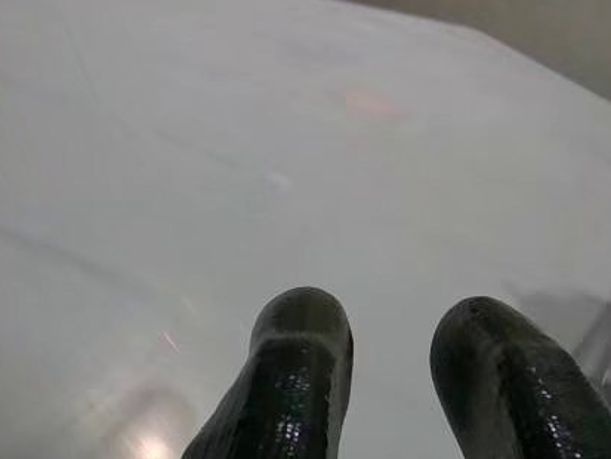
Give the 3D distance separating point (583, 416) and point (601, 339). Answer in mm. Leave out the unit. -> 190
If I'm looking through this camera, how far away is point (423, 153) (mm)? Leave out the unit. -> 369
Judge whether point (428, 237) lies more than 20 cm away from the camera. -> yes
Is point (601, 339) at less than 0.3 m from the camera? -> yes
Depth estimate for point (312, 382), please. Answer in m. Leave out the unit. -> 0.070
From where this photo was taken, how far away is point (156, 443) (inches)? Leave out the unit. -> 5.8
